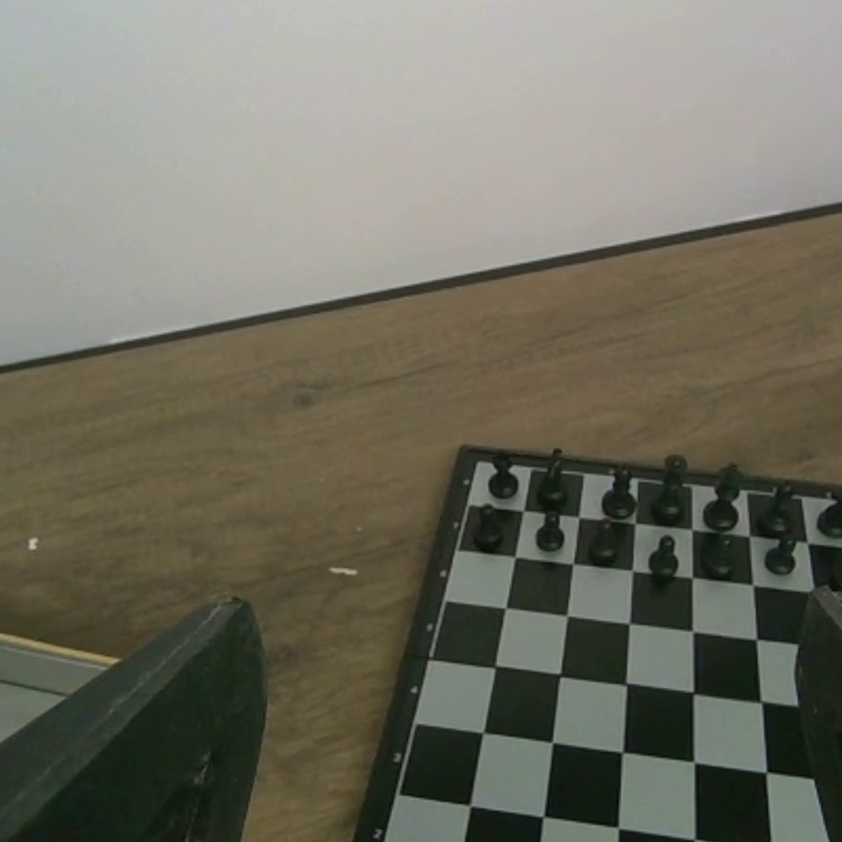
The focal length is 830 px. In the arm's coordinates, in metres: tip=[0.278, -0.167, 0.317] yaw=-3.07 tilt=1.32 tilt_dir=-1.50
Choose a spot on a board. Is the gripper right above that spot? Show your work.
Board: at (584, 702)
Going straight down, the gripper lands: below the image
Gap right in the image ~ 0.027 m
Gap up in the image ~ 0.141 m
Image right, in the arm's axes = (cos(yaw), sin(yaw)) = (cos(-3.07), sin(-3.07)) = (-0.997, -0.072)
Image up, in the arm's axes = (-sin(yaw), cos(yaw)) = (0.072, -0.997)
Move = gap right * image right + gap up * image up = 0.027 * (-0.997, -0.072) + 0.141 * (0.072, -0.997) = (-0.017, -0.143) m
Target = tip + move = (0.278, -0.167) + (-0.017, -0.143) = (0.261, -0.310) m
Length of the move = sqrt((-0.017)**2 + (-0.143)**2) = 0.144 m
Lined up (within 0.02 m)? 0.144 >= 0.02, so no
